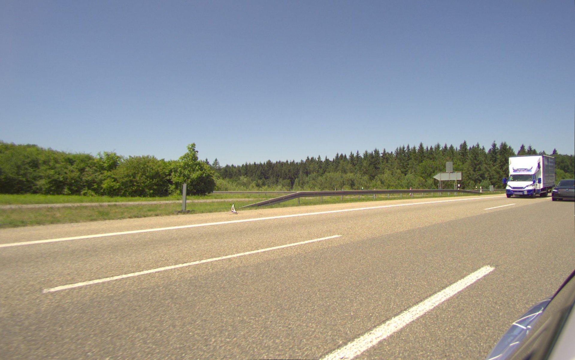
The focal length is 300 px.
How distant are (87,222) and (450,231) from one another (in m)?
11.3

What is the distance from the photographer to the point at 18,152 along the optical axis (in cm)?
2541

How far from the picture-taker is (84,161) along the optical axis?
85.5 feet

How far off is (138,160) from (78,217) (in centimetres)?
1589

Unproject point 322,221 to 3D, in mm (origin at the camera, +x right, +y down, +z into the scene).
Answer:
(1330, 1497, 10296)

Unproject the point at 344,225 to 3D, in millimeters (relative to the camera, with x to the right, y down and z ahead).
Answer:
(1932, 1484, 9420)

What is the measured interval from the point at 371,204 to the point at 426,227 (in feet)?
26.9

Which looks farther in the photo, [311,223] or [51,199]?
[51,199]

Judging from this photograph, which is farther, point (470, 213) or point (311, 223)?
point (470, 213)

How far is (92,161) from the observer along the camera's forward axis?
2564cm

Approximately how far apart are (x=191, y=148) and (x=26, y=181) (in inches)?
527

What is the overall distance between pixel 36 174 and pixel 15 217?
55.3 ft

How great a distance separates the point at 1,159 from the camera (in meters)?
24.8

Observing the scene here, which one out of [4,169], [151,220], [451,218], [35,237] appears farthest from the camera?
[4,169]

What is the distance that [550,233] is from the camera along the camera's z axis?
319 inches

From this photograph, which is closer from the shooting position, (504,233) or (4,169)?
(504,233)

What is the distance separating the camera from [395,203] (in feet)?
58.6

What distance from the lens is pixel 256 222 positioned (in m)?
10.2

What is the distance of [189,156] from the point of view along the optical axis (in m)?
26.6

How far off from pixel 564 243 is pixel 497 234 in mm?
1374

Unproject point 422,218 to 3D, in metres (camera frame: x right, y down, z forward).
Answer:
(5.15, 1.51, 11.04)

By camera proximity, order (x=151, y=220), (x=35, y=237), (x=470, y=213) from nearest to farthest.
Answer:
1. (x=35, y=237)
2. (x=151, y=220)
3. (x=470, y=213)

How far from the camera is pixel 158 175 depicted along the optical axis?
26475 mm
